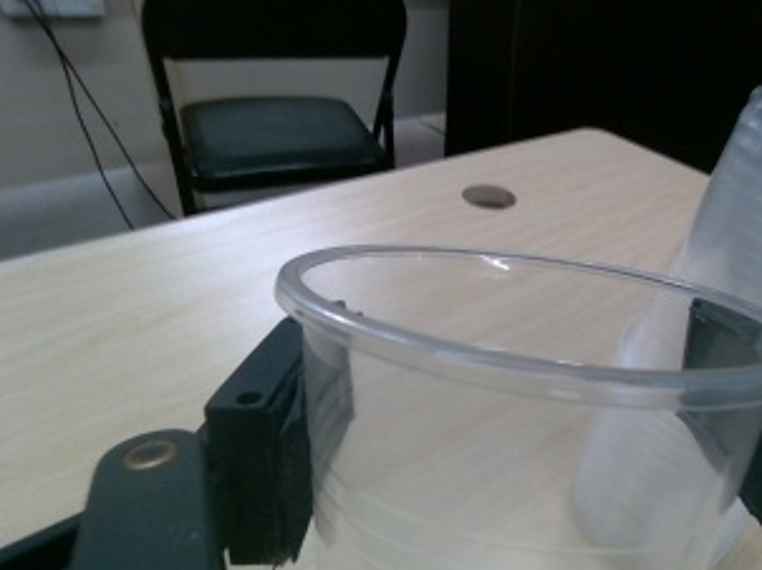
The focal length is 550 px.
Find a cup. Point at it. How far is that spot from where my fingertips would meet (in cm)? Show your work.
Where the fingertips would meet: at (511, 339), depth ≈ 11.4 cm
Cup: at (473, 384), depth ≈ 5.7 cm
Ahead = object depth − fingertip depth = 5.7 − 11.4 = -5.7 cm
Right of the fingertips ≈ -0.9 cm
Down from the fingertips ≈ 0.1 cm
Distance = √(ahead² + right² + down²) = √((-5.7)² + (-0.9)² + 0.1²) = 5.8 cm
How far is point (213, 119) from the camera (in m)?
1.168
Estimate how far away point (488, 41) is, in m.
1.414
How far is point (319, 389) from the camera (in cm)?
7.0
